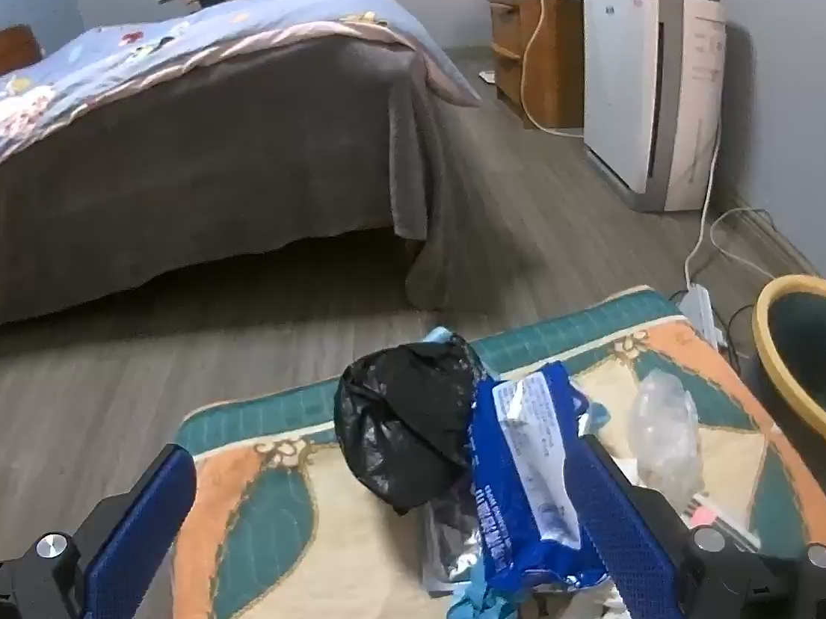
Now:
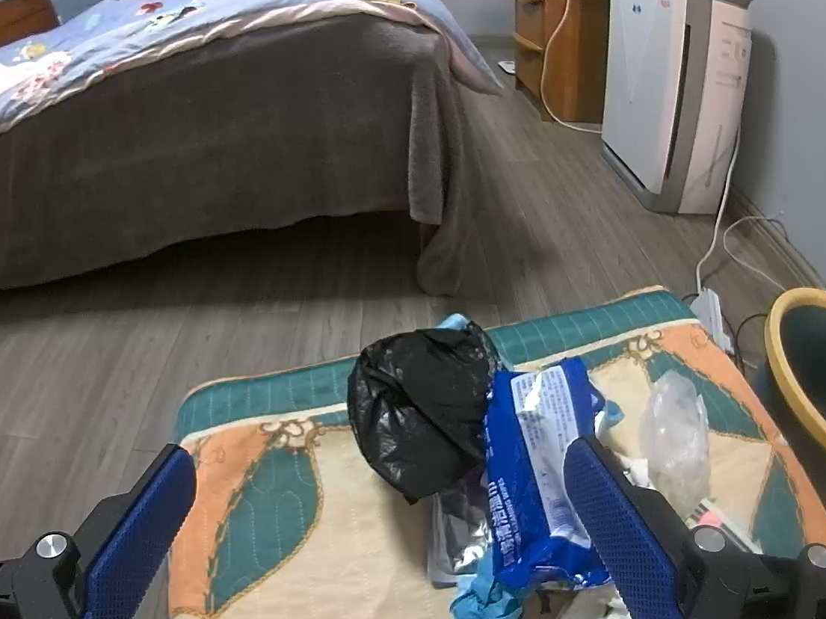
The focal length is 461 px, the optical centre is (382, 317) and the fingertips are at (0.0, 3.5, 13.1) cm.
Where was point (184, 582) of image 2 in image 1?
[187, 603]
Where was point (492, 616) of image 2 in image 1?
out of view
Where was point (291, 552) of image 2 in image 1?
[288, 569]
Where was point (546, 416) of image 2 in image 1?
[529, 421]
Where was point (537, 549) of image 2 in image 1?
[527, 553]
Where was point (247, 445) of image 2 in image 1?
[242, 467]
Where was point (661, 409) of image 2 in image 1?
[647, 408]
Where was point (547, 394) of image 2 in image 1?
[528, 400]
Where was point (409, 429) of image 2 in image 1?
[395, 442]
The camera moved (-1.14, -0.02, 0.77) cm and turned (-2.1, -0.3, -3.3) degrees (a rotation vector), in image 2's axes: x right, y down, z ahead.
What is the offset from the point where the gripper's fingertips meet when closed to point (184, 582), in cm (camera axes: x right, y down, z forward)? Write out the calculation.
In image 1: (187, 603)
Lens distortion: too large to triangulate
Depth ≈ 27.1 cm
Right of the camera ≈ -14.4 cm
Down from the camera ≈ 19.2 cm
From the fingertips = (right, down, depth) − fingertips = (-14.4, 19.2, 27.1) − (0.0, 3.5, 13.1) = (-14.4, 15.7, 14.0) cm
Would closing now pinch that exact spot? no
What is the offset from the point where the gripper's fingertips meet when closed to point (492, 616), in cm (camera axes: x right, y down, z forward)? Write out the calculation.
In image 1: out of view, so can't triangulate
Depth ≈ 22.4 cm
Right of the camera ≈ 6.4 cm
Down from the camera ≈ 17.6 cm
From the fingertips = (right, down, depth) − fingertips = (6.4, 17.6, 22.4) − (0.0, 3.5, 13.1) = (6.4, 14.1, 9.3) cm
Would closing now pinch that exact spot? no
